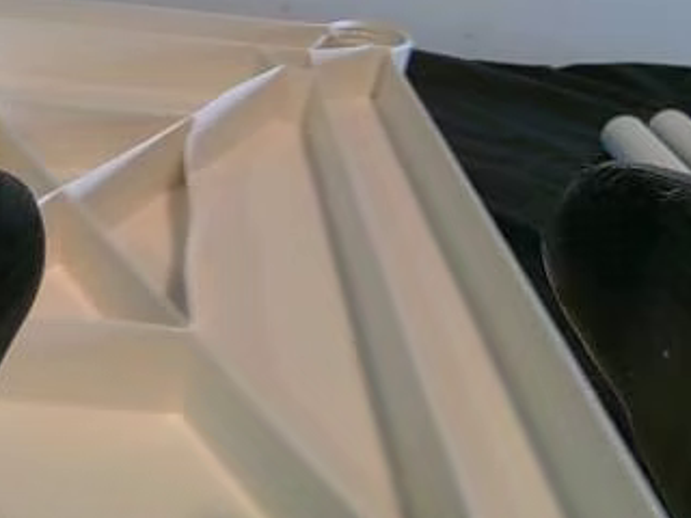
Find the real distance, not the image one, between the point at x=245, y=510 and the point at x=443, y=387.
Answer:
Approximately 3.8 inches.
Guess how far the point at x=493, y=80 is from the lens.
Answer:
Approximately 25.0 inches.
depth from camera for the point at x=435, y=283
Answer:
Approximately 14.0 inches.
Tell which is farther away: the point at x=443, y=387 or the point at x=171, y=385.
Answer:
The point at x=443, y=387.
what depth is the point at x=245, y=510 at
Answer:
Approximately 8.8 inches.
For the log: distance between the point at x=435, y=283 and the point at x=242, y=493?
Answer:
Approximately 5.9 inches.
